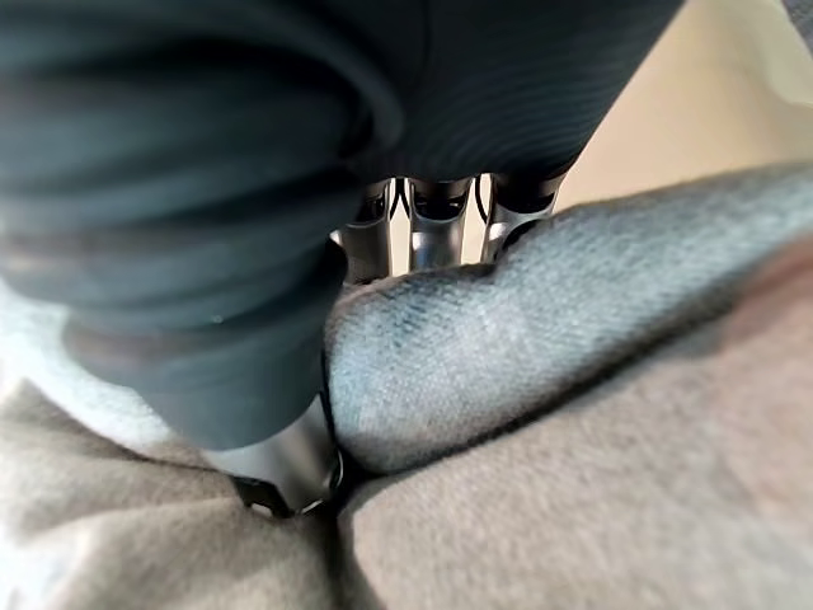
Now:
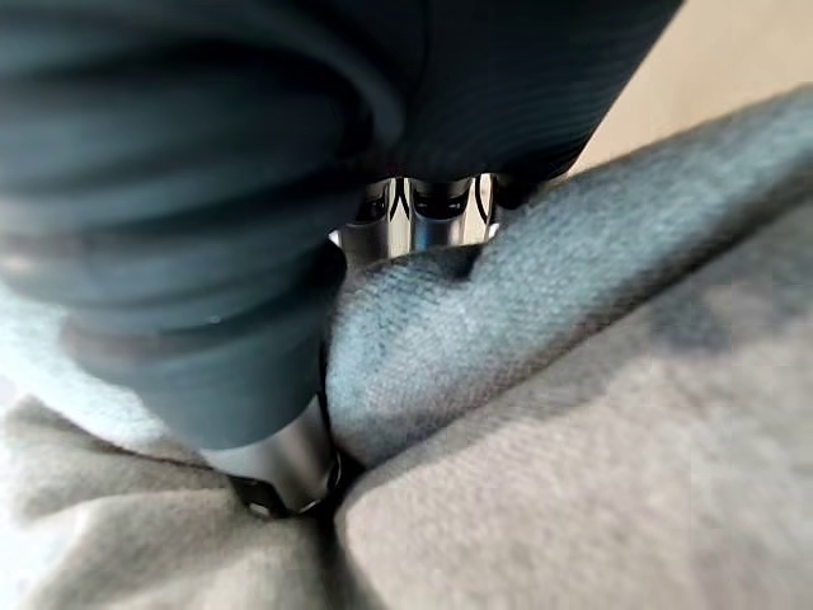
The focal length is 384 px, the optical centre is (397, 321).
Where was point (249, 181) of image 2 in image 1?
on the gripper
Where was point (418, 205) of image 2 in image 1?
on the gripper
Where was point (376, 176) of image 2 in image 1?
on the gripper
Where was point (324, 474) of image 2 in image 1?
on the gripper
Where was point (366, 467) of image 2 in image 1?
on the gripper
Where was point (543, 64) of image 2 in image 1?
on the gripper
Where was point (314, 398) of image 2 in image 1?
on the gripper
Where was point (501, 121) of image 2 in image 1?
on the gripper
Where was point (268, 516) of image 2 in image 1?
on the gripper
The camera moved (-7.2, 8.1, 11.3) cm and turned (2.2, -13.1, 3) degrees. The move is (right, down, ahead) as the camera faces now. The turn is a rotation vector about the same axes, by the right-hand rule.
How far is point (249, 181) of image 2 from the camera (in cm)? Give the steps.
In image 1: it moves with the camera, so can't triangulate
Depth ≈ 3.9 cm
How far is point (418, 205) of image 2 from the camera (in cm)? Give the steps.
In image 1: it moves with the camera, so can't triangulate
Depth ≈ 14.6 cm
